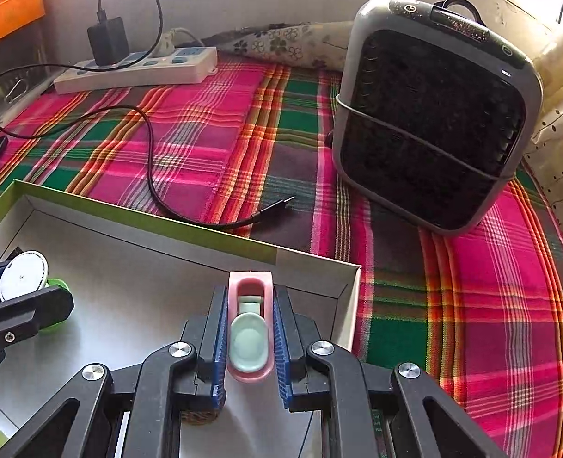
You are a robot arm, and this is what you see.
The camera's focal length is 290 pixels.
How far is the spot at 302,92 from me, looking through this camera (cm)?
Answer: 29.1 centimeters
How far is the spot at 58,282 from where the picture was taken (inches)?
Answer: 5.0 inches
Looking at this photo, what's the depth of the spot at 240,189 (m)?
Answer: 0.194 meters
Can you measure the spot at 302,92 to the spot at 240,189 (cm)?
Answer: 16.8 centimeters
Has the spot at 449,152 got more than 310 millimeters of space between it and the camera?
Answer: no
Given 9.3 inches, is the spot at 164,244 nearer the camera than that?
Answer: yes
